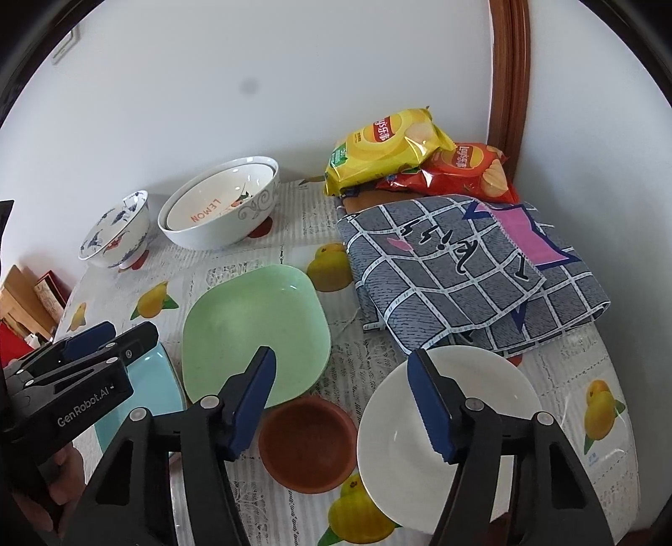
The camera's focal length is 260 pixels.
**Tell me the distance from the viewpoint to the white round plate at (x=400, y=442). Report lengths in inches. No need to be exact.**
6in

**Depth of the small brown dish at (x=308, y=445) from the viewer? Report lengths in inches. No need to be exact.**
7in

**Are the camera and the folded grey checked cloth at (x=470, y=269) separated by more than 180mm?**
Yes

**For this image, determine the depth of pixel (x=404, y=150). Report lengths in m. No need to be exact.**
0.29m

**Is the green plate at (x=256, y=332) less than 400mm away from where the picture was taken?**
Yes

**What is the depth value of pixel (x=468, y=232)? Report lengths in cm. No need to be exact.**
24cm

